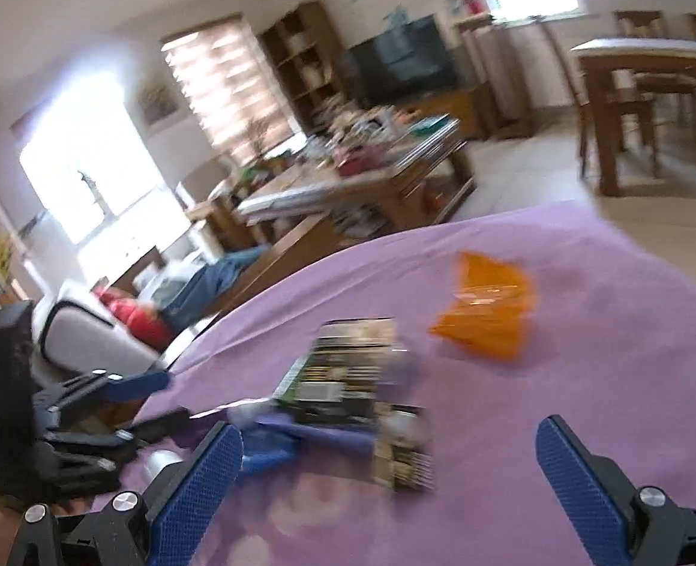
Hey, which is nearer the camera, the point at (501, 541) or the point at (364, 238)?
The nearer one is the point at (501, 541).

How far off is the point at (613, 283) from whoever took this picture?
The depth is 208 millimetres.

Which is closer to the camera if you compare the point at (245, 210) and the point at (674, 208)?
Pretty sure it's the point at (674, 208).

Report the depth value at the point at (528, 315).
Close to 226 millimetres.

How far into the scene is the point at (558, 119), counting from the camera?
2551 millimetres.

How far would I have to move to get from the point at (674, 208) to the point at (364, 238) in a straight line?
They're about 1581 millimetres apart.

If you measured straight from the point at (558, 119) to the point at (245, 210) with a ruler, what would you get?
The distance is about 2621 millimetres.

